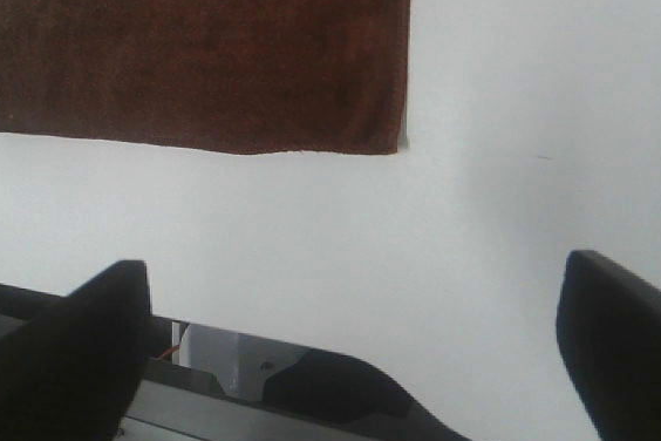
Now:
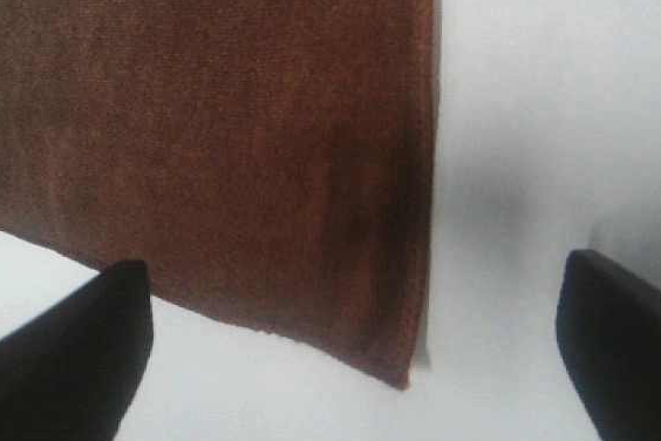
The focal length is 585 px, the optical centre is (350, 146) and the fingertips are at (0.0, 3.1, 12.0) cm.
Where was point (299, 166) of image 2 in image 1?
[320, 29]
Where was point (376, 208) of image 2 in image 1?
[374, 45]
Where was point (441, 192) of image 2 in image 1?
[415, 30]
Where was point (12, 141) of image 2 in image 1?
[68, 56]
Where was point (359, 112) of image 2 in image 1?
out of view
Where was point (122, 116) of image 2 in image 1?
[179, 19]
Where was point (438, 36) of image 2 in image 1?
out of view
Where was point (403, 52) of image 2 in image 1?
out of view
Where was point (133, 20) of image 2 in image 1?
out of view
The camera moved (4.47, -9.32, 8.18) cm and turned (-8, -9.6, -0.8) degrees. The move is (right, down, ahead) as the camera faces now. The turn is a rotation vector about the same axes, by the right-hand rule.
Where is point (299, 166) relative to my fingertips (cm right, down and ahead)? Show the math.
Match in image 1: (320, 29)
Lens distortion: small
Without the rotation = (320, 29) rotated by (8, 9.6, 0.8) degrees = (422, -60)
Shift in y = -60 - 166 = -226 px
Pixels from centre = -60 - 146 = -206 px
Depth = (focal length · move down - pixels from centre · move ahead) / shift = (585 · (-9.32) - (-206) · 8.18) / (-226) = (-5452.2 - (-1685.08)) / (-226) = -3767.12 / (-226) = 16.7 cm
Right of the camera = (x - centre x) · depth / focal length = (299 - 350) · 16.7 / 585 = -1.5 cm
Down from the camera = (y - centre y) · depth / focal length = (166 - 146) · 16.7 / 585 = 0.6 cm
Offset = (right, down, depth) - fingertips = (-1.5, 0.6, 16.7) - (0.0, 3.1, 12.0) = (-1.5, -2.5, 4.7) cm
Between the fingers? no
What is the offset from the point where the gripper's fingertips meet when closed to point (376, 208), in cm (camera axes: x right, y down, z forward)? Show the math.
Match in image 1: (374, 45)
Lens distortion: small
Without the rotation = (374, 45) rotated by (8, 9.6, 0.8) degrees = (479, -44)
Shift in y = -44 - 208 = -252 px
Pixels from centre = -44 - 146 = -190 px
Depth = (focal length · move down - pixels from centre · move ahead) / shift = (585 · (-9.32) - (-190) · 8.18) / (-252) = (-5452.2 - (-1554.2)) / (-252) = -3898 / (-252) = 15.5 cm
Right of the camera = (x - centre x) · depth / focal length = (376 - 350) · 15.5 / 585 = 0.7 cm
Down from the camera = (y - centre y) · depth / focal length = (208 - 146) · 15.5 / 585 = 1.6 cm
Offset = (right, down, depth) - fingertips = (0.7, 1.6, 15.5) - (0.0, 3.1, 12.0) = (0.7, -1.5, 3.5) cm
Between the fingers? no
